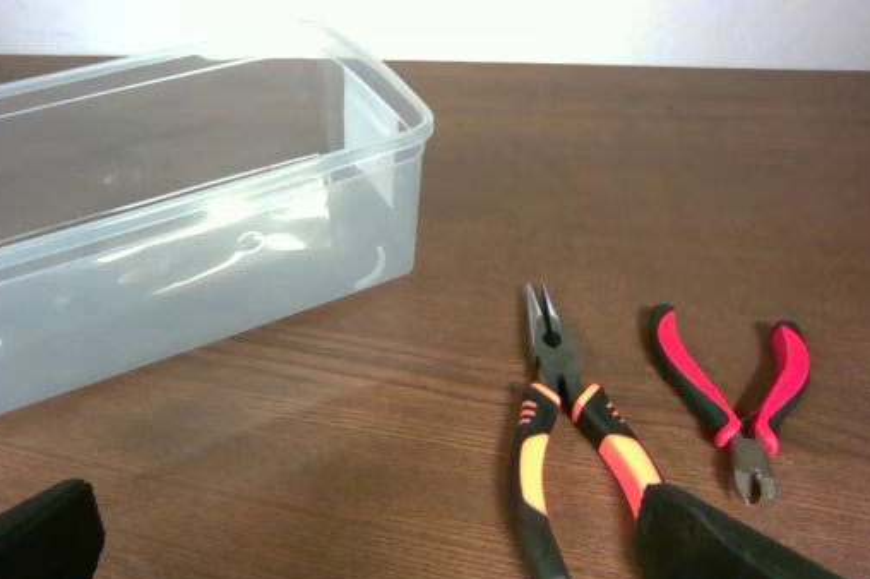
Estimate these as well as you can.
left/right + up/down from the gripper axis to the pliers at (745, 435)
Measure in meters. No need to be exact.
right by 0.17 and down by 0.08
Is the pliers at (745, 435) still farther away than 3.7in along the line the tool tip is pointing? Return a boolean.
true
